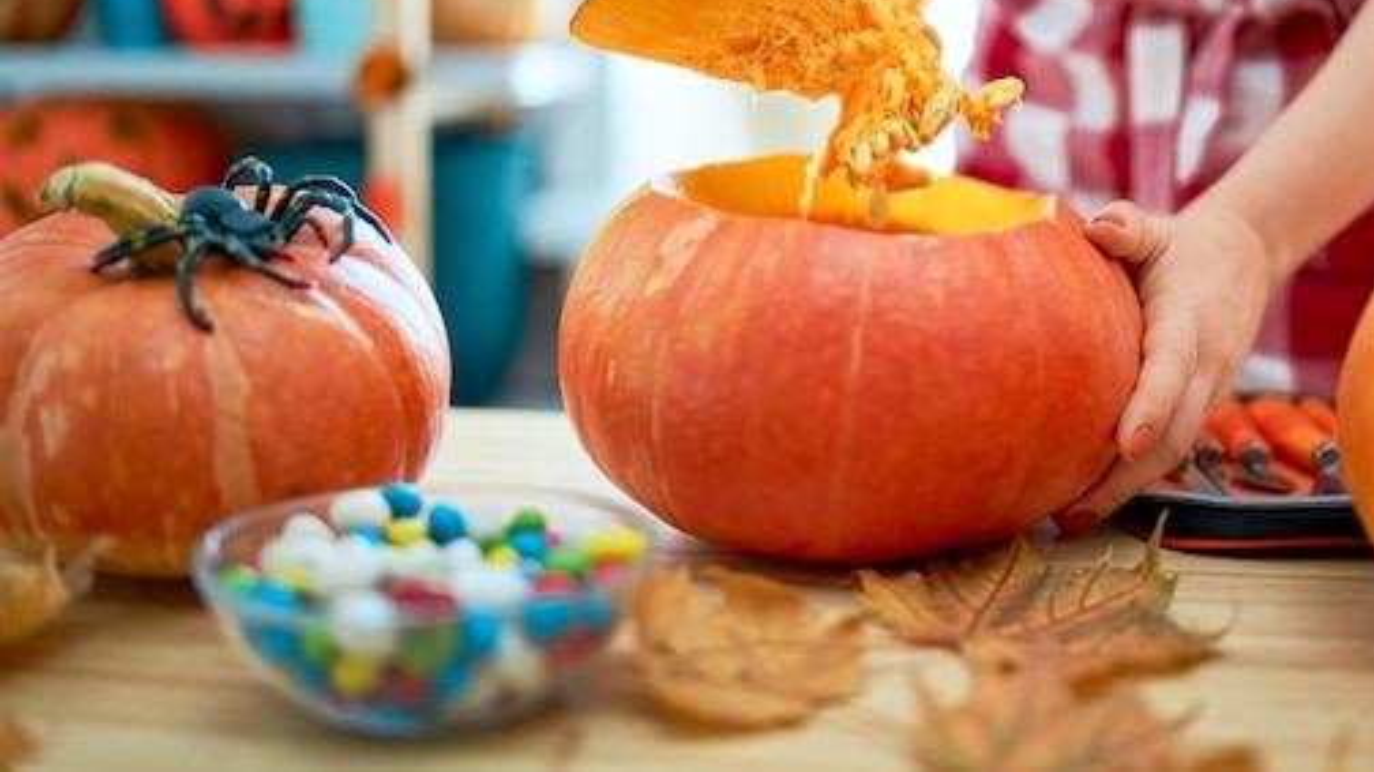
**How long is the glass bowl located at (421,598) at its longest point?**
about 16.4 cm

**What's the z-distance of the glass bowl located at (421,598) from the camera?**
about 95.9 cm

